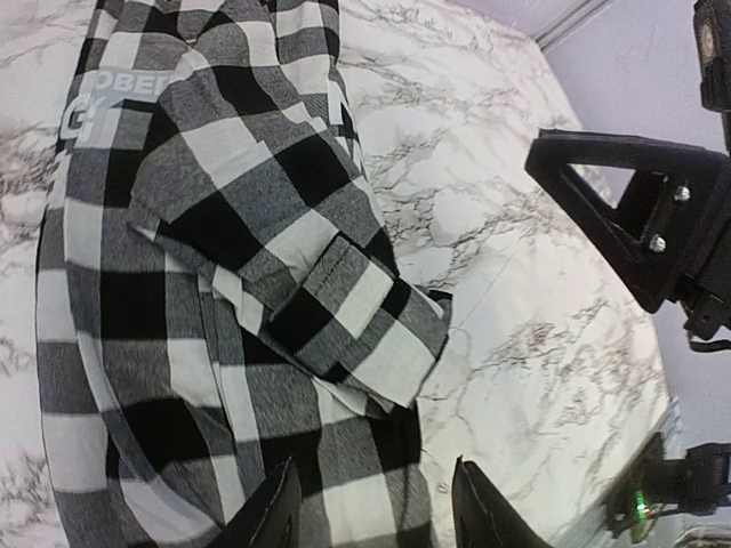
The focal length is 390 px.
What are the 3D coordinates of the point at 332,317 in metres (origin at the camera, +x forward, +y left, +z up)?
(0.204, 0.021, -0.019)

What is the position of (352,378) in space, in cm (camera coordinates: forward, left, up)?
(21.0, 1.1, -5.4)

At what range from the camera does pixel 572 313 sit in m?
0.387

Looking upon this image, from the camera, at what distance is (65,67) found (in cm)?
19.1

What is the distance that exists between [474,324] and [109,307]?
0.262 m

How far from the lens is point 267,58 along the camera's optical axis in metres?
0.237

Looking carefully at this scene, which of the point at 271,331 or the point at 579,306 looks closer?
the point at 271,331

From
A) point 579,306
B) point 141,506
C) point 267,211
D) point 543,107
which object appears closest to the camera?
point 141,506

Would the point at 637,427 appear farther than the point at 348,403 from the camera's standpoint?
Yes

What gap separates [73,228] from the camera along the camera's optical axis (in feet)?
0.510

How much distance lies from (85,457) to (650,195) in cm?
28.8

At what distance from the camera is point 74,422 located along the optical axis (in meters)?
0.141

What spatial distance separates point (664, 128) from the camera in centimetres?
48.2

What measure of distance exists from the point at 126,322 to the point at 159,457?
0.072 meters

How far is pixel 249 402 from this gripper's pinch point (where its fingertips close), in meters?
0.110

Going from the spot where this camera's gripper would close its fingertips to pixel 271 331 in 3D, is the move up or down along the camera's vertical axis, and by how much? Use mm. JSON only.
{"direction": "up", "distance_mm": 27}

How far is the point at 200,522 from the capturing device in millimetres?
155

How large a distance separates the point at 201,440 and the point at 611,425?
1.442 ft

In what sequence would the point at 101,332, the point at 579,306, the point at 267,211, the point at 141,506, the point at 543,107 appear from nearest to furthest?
the point at 141,506, the point at 101,332, the point at 267,211, the point at 579,306, the point at 543,107

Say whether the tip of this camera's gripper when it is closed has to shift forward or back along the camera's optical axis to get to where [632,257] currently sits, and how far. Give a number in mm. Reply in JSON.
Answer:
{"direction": "forward", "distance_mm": 31}

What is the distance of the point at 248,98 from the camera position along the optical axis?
214 millimetres

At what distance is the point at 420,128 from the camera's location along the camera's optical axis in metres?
0.344

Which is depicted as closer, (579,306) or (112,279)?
(112,279)

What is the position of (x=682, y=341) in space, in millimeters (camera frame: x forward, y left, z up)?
(501, -523, -102)

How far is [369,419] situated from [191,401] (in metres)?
0.103

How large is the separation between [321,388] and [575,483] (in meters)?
0.305

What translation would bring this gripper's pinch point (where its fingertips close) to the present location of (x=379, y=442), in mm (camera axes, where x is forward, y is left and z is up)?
(124, -3, -43)
